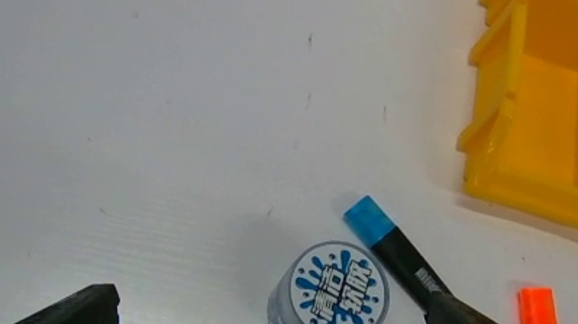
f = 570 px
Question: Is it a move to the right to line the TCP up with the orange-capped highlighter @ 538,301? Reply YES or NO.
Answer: YES

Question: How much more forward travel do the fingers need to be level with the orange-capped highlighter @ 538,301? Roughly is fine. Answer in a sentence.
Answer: The forward distance from the fingertips along the tool axis to the orange-capped highlighter @ 538,301 is 15cm.

